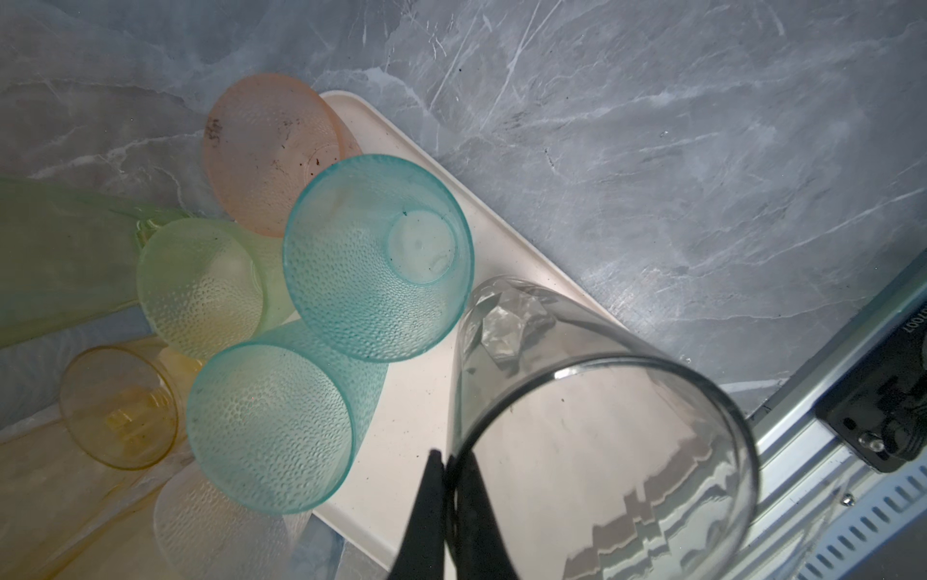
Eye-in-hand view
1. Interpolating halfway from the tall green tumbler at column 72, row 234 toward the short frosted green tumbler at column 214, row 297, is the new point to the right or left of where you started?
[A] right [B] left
A
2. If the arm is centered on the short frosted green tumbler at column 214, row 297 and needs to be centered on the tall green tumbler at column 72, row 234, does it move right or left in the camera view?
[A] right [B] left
B
